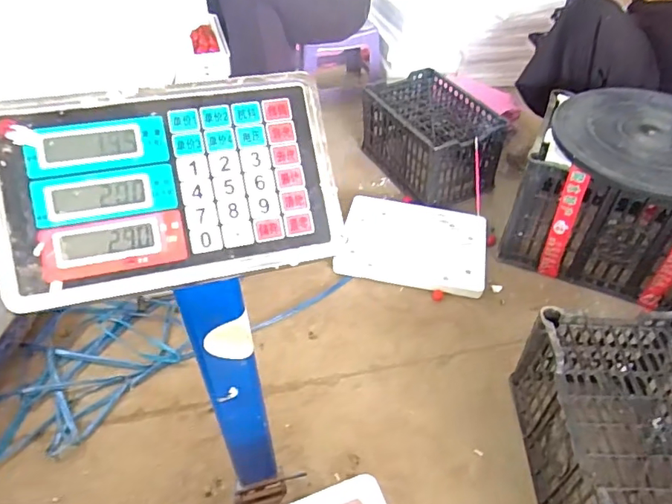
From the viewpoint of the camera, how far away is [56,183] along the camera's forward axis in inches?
14.37

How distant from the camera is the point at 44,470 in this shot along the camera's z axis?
2.865ft

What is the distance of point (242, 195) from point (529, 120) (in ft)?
4.37

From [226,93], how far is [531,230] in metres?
0.88

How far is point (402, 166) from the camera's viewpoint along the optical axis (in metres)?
1.33

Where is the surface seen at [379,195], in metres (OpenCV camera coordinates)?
(0.118, -0.153, 1.341)

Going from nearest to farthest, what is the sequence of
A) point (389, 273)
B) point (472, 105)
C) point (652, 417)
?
point (652, 417)
point (389, 273)
point (472, 105)

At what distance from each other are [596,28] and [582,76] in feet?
0.38

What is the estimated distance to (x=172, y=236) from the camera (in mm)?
371

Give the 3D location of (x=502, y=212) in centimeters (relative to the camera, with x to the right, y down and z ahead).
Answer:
(44.9, -10.7, 132.4)

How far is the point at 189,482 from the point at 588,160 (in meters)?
0.91

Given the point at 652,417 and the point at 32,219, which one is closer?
the point at 32,219

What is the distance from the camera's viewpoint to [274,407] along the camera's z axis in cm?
93.7

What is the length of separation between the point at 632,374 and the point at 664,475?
157mm

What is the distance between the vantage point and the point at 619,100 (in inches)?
41.19

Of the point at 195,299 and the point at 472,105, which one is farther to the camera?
the point at 472,105

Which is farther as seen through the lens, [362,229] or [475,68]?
[475,68]

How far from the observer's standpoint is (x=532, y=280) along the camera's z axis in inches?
44.28

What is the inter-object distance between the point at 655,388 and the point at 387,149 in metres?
0.87

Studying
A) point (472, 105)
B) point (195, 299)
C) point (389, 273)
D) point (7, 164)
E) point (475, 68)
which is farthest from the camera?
point (475, 68)

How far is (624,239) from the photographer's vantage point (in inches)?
39.63

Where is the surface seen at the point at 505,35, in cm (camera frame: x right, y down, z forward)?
(55.3, -70.8, 161.1)

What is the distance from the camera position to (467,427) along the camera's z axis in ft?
2.99
